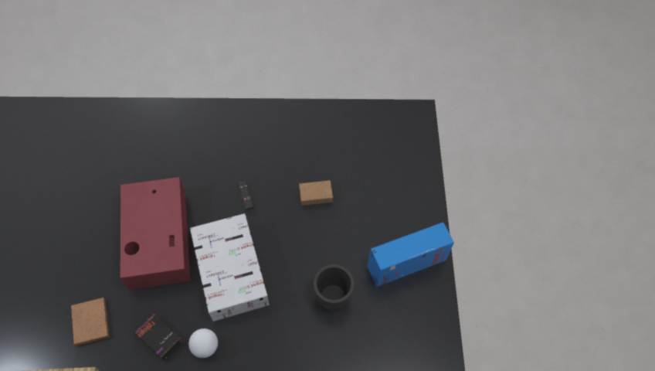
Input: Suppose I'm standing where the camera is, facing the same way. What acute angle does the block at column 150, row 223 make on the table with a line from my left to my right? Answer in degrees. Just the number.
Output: 81
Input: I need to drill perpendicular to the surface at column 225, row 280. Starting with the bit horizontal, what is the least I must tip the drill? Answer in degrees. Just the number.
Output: 90
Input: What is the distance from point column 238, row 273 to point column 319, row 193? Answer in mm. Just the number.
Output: 189
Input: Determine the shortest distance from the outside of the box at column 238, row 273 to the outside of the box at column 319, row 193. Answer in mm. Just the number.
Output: 92
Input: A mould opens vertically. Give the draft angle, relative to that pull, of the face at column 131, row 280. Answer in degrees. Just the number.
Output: 1
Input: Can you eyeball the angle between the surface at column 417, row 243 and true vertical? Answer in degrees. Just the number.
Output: 90
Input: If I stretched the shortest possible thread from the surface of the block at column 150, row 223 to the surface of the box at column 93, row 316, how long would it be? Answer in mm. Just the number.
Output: 36
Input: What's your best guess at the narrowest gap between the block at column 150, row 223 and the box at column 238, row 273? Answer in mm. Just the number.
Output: 11
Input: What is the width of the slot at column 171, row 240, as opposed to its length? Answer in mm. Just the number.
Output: 8
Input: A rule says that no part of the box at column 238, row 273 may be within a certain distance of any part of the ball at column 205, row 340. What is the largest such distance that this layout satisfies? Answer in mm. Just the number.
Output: 18
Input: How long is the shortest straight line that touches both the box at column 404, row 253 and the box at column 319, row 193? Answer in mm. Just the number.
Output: 123
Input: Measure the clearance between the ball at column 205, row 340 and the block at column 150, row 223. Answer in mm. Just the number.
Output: 85
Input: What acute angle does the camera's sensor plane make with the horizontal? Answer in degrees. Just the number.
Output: 29
